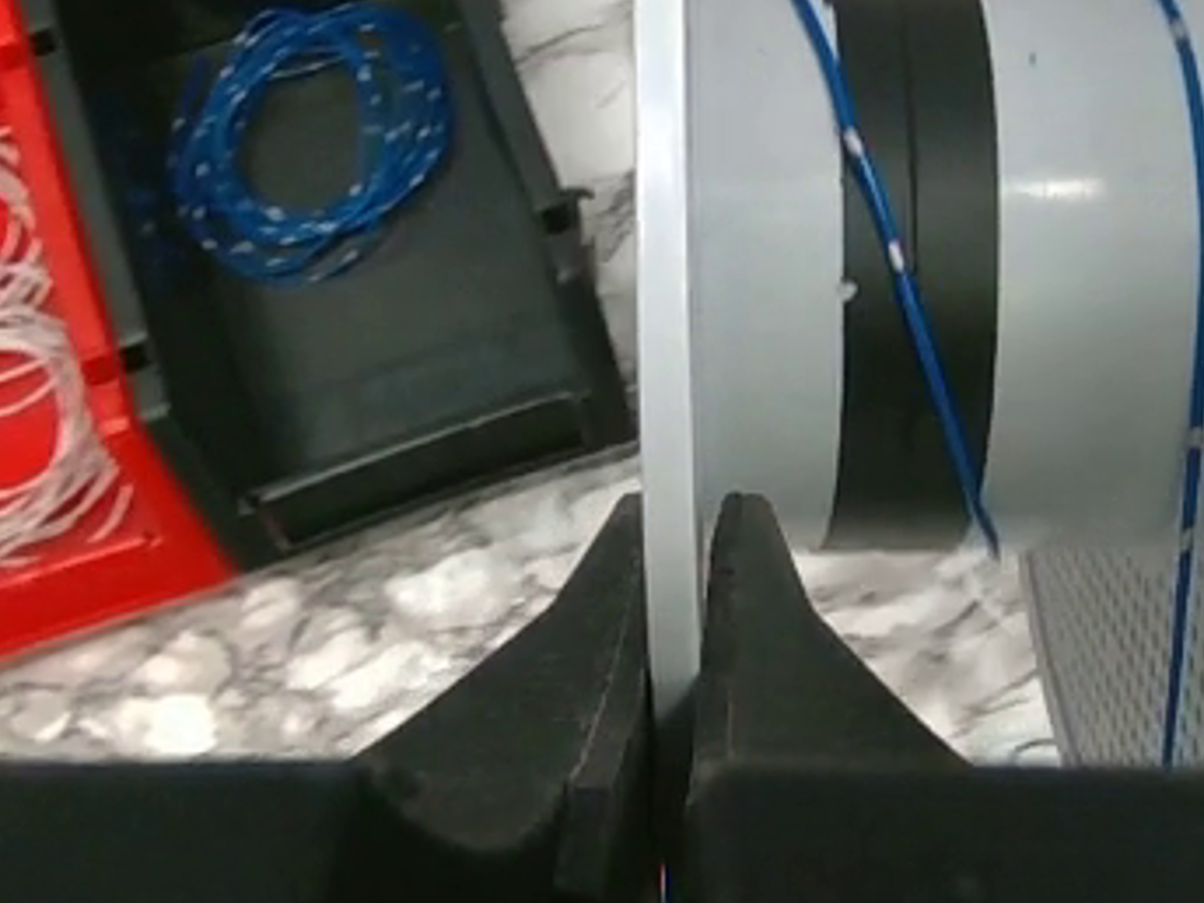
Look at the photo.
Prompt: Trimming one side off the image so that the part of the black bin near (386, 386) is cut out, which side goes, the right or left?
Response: Left.

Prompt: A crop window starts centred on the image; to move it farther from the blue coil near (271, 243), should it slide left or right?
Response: Right.

